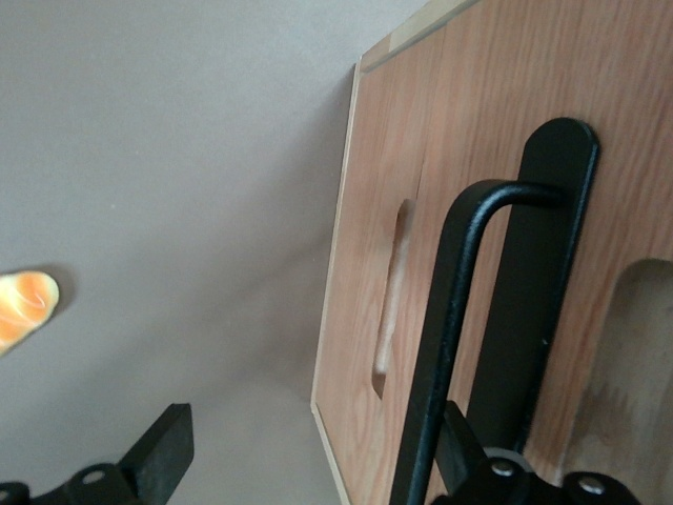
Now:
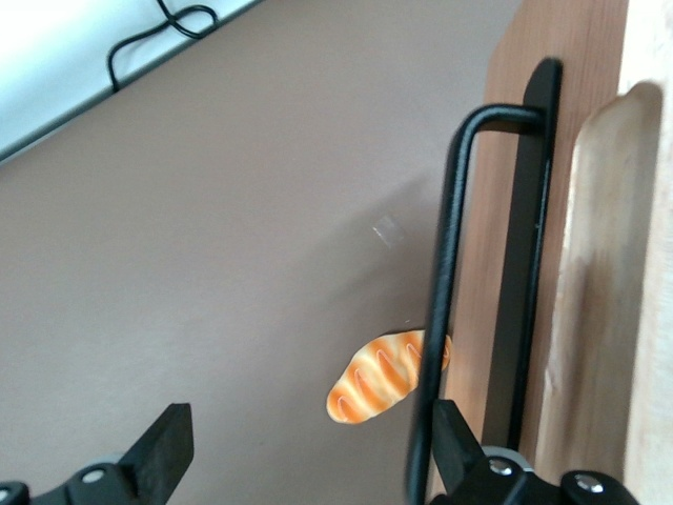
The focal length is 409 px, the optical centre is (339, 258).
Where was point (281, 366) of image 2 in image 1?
out of view
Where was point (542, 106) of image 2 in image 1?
moved
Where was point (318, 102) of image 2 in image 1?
out of view
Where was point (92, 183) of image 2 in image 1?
out of view
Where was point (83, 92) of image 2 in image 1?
out of view
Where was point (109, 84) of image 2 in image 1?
out of view
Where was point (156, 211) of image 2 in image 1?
out of view
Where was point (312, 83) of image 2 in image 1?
out of view
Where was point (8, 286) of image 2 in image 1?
out of view
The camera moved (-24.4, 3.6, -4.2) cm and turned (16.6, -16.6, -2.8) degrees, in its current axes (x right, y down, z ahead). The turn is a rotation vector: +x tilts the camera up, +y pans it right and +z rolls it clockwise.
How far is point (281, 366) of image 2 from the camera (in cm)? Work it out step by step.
Match in image 1: out of view, so can't triangulate
Estimated depth ~ 42.3 cm
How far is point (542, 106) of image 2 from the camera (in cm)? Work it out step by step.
Match in image 1: it moved, so can't triangulate
Estimated depth ~ 16.5 cm
